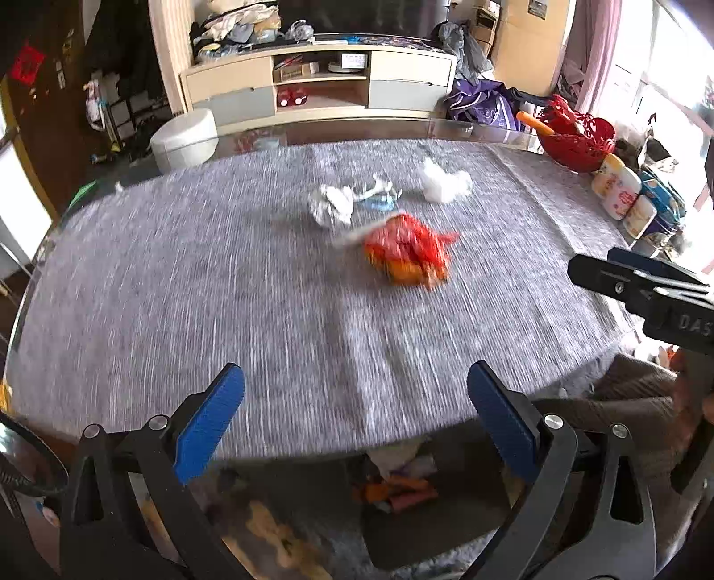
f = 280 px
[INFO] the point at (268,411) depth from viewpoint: 6.7in
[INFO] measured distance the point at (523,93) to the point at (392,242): 70.6in
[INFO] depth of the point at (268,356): 7.6in
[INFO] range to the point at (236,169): 13.3in
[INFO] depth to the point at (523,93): 45.4in
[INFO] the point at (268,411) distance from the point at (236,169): 12.7in
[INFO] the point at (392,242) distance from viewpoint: 8.6in
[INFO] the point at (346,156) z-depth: 14.1in
